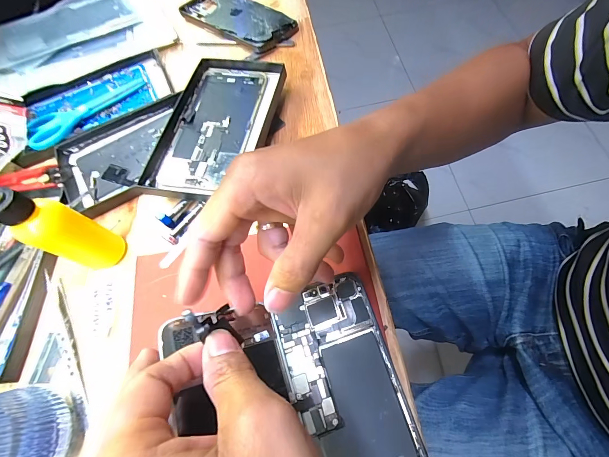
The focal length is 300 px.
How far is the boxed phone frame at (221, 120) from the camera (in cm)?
30.9
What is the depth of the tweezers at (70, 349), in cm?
23.8
